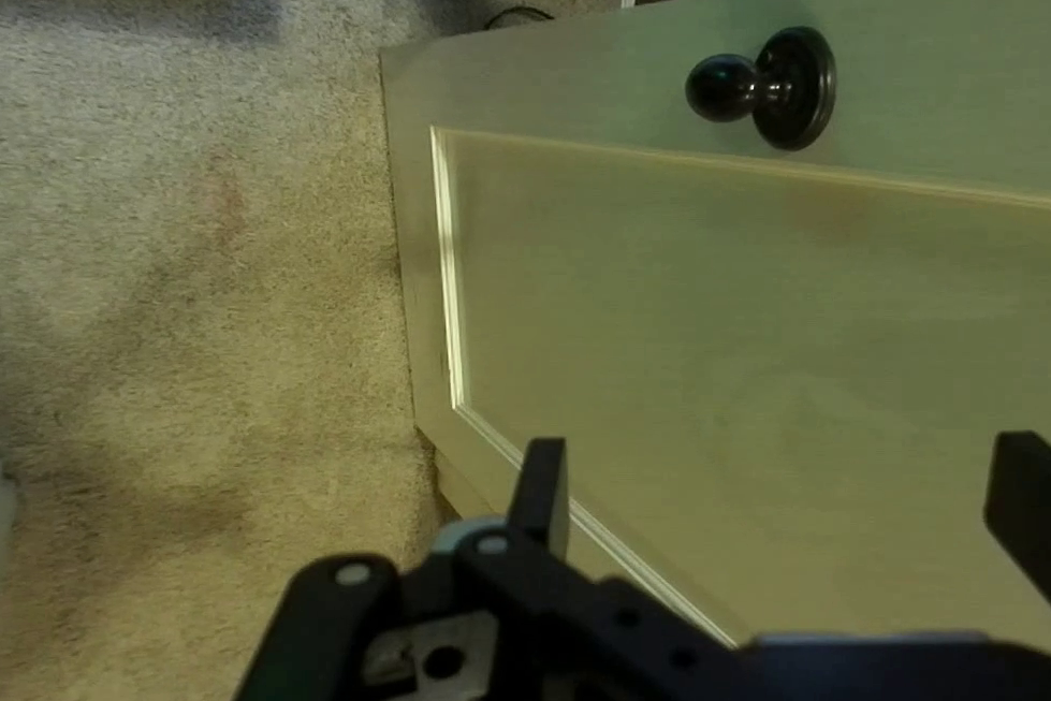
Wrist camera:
the knob at x=777, y=88, width
Use m. Tell me briefly.
Answer:
That'd be about 0.079 m.
From where this photo was taken, how far away is the knob at x=777, y=88 (m)? Tell me briefly.
Answer:
It's roughly 0.472 m from the lens.
